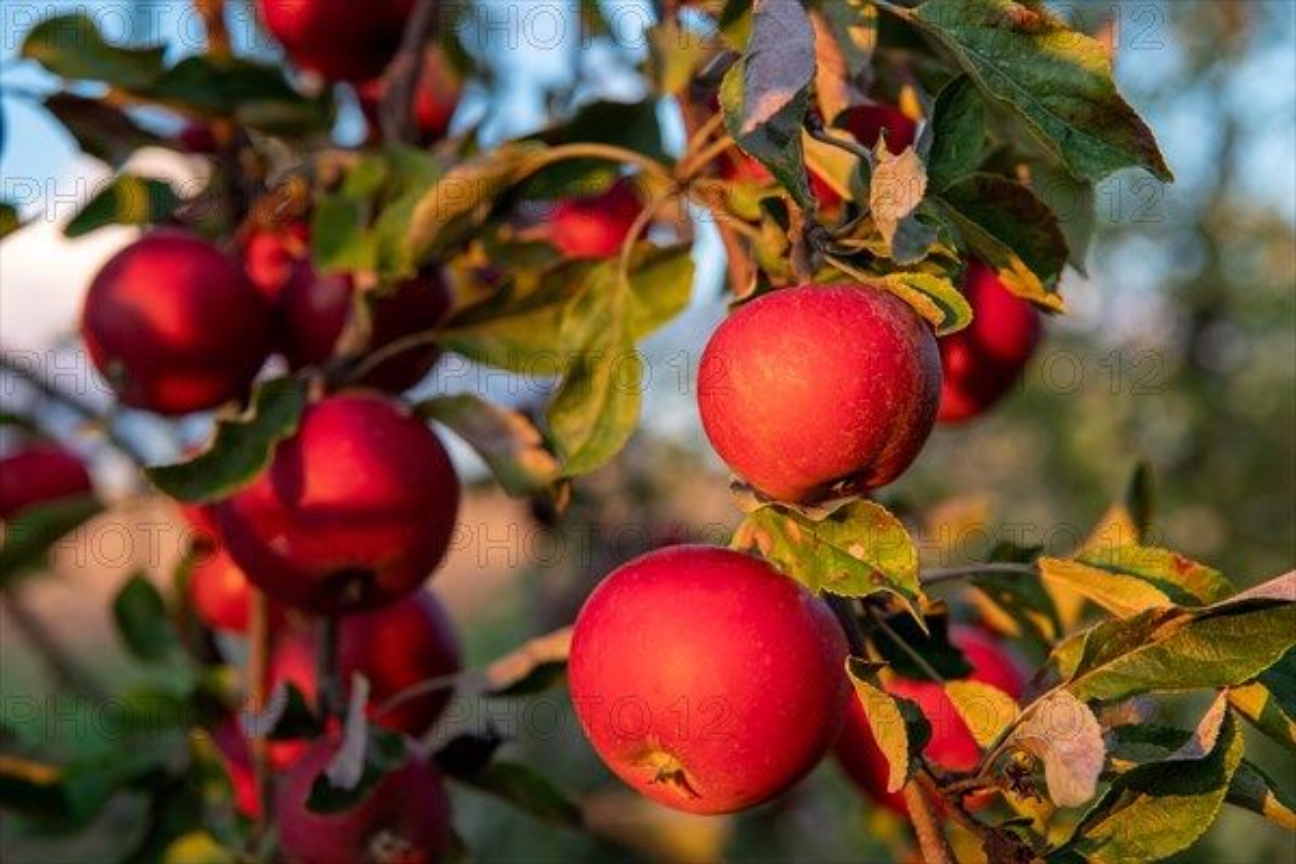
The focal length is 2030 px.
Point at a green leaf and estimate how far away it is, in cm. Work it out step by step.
Pixel: (597, 374)
Opposite edges: (586, 471), (612, 260)
Size in pixels = sqrt((612 - 586)^2 + (471 - 260)^2) = 213 px
Real size ≈ 6.3 cm
Distance = focal length * real size / size in pixels = 2030 * 6.3 / 213 = 60.0 cm
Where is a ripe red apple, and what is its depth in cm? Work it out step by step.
Pixel: (707, 677)
Opposite edges: (577, 623), (839, 731)
Size in pixels = sqrt((839 - 577)^2 + (731 - 623)^2) = 283 px
Real size ≈ 7.3 cm
Distance = focal length * real size / size in pixels = 2030 * 7.3 / 283 = 52.4 cm
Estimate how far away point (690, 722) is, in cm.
52.0
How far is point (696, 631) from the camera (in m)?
0.521
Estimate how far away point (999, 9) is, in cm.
51.2
